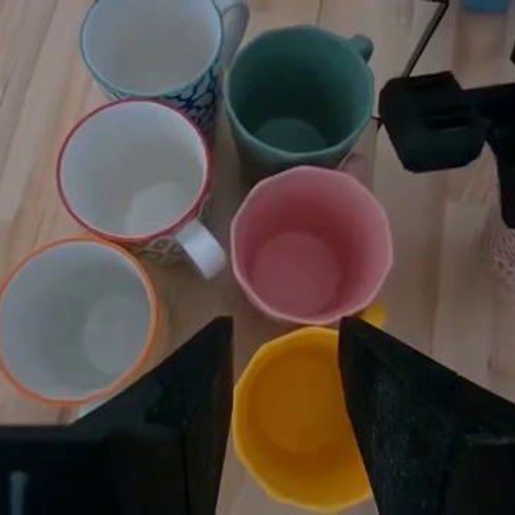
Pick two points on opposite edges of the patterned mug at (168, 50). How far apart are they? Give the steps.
Actual size ≈ 8.6 cm
Opposite edges: (84, 24), (223, 68)
Apparent size = √((223 − 84)² + (68 − 24)²) = 146 px
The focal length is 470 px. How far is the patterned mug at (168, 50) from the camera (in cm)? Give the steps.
Distance = focal length × actual size / apparent size = 470 × 8.6 / 146 = 27.7 cm
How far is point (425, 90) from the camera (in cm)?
22.1
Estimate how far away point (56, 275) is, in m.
0.25
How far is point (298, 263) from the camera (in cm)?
35.0
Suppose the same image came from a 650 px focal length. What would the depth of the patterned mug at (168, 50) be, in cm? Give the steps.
Distance = focal length × actual size / apparent size = 650 × 8.6 / 146 = 38.3 cm
